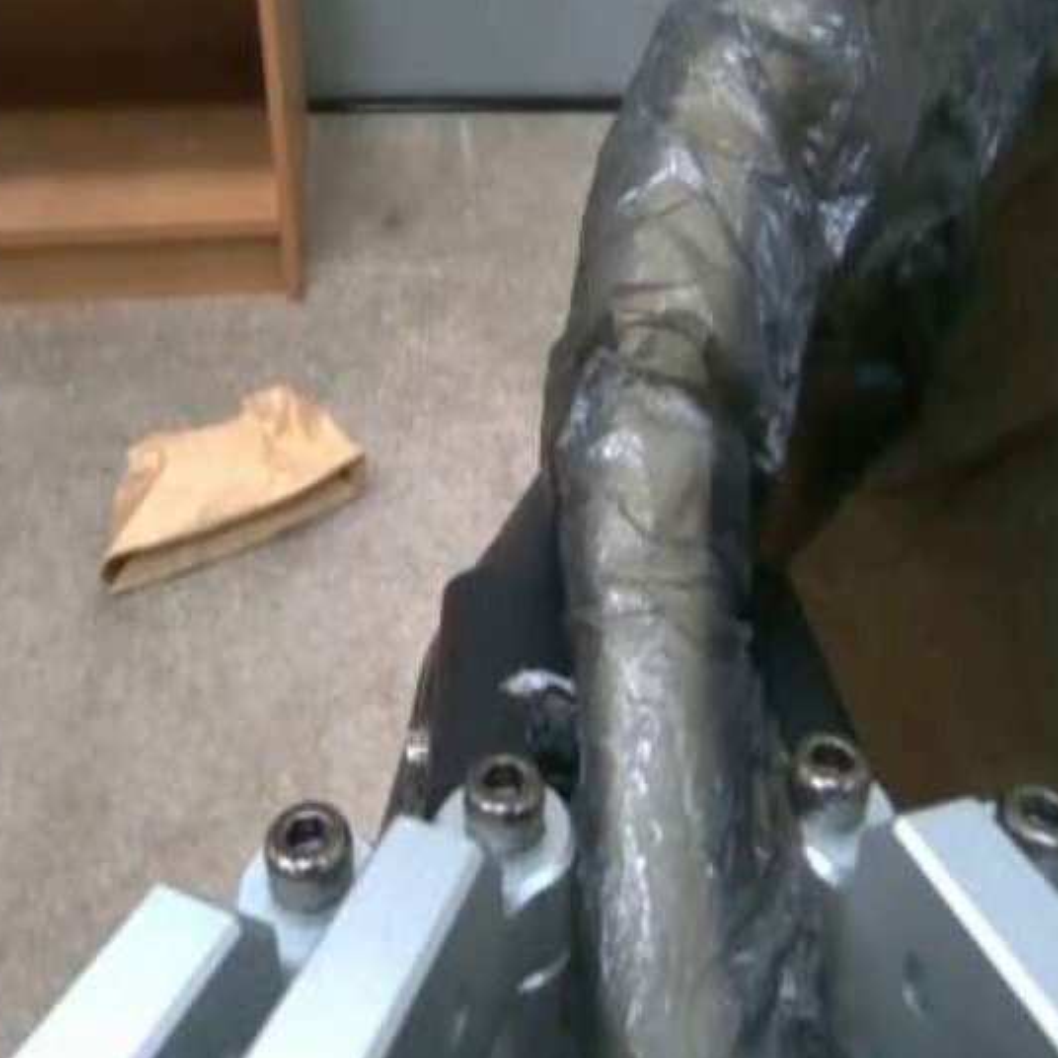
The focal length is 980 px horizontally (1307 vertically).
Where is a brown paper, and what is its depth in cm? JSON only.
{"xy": [202, 494], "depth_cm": 70.5}
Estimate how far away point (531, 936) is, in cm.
10.2
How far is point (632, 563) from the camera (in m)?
0.109
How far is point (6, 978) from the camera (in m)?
0.546
